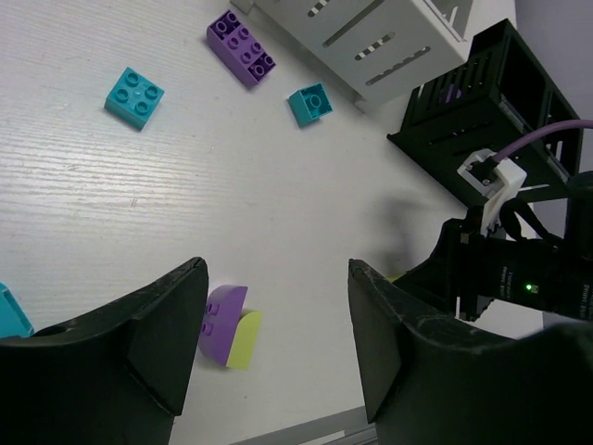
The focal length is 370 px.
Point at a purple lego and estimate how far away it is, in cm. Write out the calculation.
Location: (232, 41)
Opposite edges: (225, 62), (253, 37)
Size in pixels = √((253 − 225)² + (62 − 37)²) = 38 px
True size ≈ 3.5 cm
Distance = focal length × true size / size in pixels = 370 × 3.5 / 38 = 34.1 cm
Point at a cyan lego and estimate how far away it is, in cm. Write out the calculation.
Location: (134, 96)
Opposite edges: (121, 117), (146, 79)
Size in pixels = √((146 − 121)² + (117 − 79)²) = 45 px
True size ≈ 3.5 cm
Distance = focal length × true size / size in pixels = 370 × 3.5 / 45 = 28.8 cm
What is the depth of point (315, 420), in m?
0.356
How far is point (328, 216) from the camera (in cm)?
38.7
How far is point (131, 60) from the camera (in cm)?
29.4
